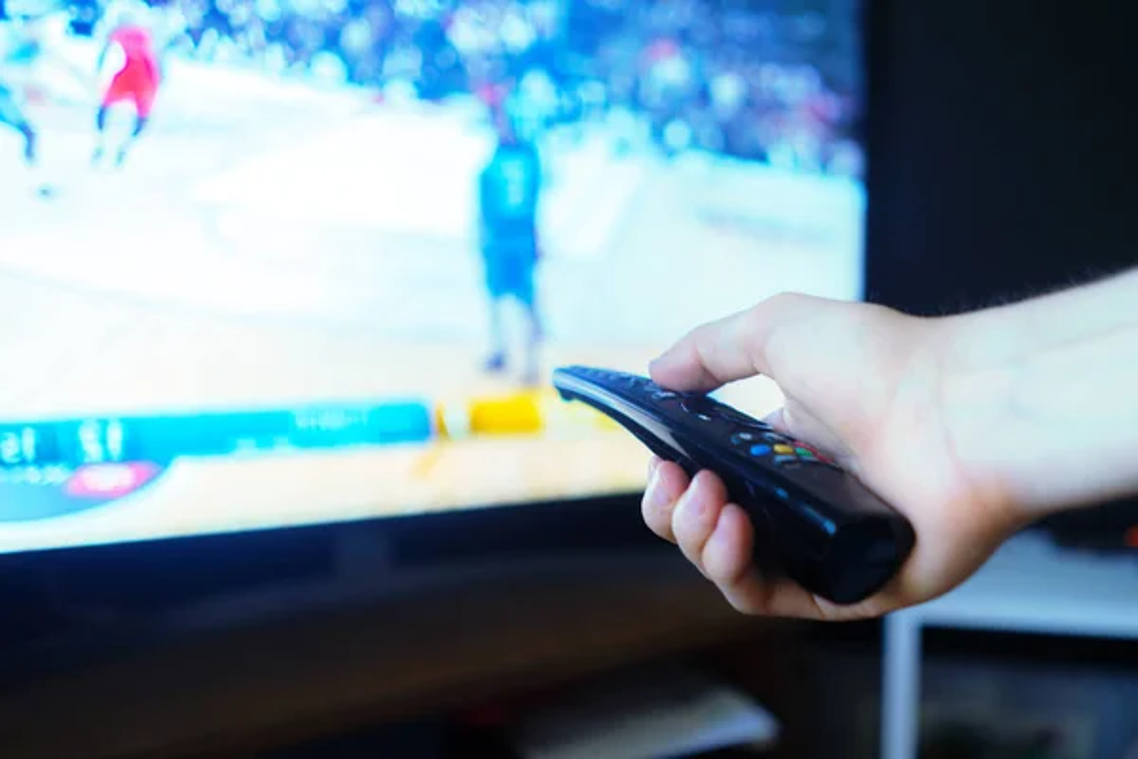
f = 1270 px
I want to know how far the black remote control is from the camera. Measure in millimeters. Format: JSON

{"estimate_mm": 447}

